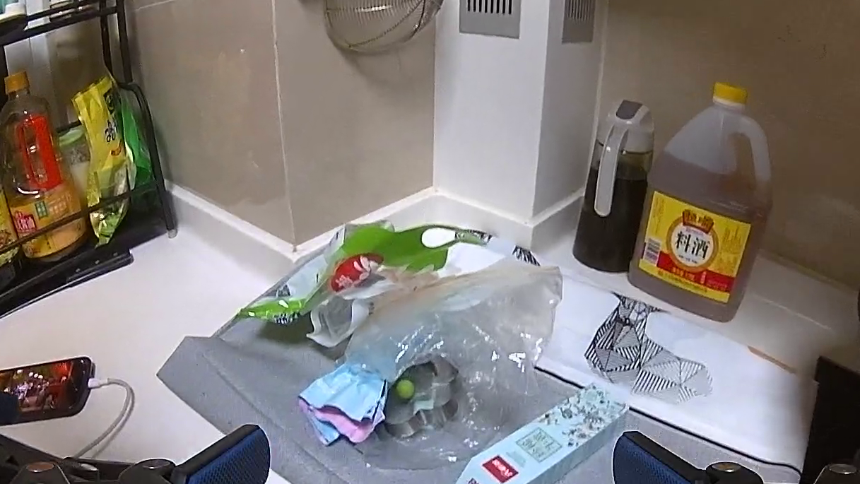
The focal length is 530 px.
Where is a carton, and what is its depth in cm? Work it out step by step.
Position in the image: (538, 455)
Edge pixels: (531, 420), (567, 473)
Size in the image = √((567 − 531)² + (473 − 420)²) = 64 px
Physical size ≈ 4.6 cm
Distance from the camera = focal length × physical size / size in the image = 530 × 4.6 / 64 = 38.1 cm
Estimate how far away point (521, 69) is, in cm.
52.2
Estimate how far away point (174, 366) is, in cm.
42.4
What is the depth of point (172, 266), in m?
0.618
